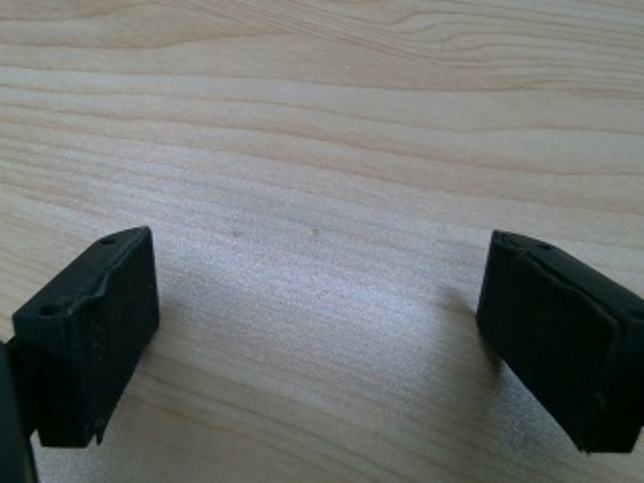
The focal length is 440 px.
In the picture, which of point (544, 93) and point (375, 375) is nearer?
point (375, 375)

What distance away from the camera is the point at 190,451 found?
88 millimetres

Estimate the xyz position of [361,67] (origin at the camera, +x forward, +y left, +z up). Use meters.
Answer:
(0.143, -0.012, 0.057)

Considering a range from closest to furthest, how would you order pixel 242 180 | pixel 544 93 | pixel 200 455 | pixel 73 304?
pixel 73 304 < pixel 200 455 < pixel 242 180 < pixel 544 93

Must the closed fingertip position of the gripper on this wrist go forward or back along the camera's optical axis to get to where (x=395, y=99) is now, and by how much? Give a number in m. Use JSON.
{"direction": "forward", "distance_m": 0.025}

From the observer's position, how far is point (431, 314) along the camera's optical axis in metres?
0.11

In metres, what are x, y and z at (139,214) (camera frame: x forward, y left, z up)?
(0.112, 0.048, 0.007)

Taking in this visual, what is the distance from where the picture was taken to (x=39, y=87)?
0.13 meters

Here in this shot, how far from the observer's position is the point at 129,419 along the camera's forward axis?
0.09 meters

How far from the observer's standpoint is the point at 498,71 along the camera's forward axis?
0.484 feet

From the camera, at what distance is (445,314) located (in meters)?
0.11

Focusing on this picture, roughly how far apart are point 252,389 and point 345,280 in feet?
0.11

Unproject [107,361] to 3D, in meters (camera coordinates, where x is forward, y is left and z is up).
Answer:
(0.067, 0.034, -0.019)

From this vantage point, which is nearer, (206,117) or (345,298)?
(345,298)

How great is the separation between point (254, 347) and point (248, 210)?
1.44 inches

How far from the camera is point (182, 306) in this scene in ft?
0.33

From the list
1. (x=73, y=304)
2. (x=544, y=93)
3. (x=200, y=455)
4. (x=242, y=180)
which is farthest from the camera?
(x=544, y=93)

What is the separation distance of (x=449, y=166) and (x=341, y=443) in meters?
0.08

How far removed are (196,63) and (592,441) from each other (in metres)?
0.14

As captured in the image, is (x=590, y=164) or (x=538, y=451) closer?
(x=538, y=451)

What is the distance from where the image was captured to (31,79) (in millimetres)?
131

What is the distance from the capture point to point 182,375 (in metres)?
0.10

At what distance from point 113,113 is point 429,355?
4.39 inches

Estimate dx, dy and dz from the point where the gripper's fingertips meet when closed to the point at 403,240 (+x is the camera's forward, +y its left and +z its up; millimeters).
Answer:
(3, -22, 7)

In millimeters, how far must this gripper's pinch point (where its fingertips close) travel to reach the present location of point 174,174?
48

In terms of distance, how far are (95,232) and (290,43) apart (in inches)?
3.50

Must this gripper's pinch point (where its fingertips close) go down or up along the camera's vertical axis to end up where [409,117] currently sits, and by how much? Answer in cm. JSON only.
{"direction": "up", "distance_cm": 4.4}
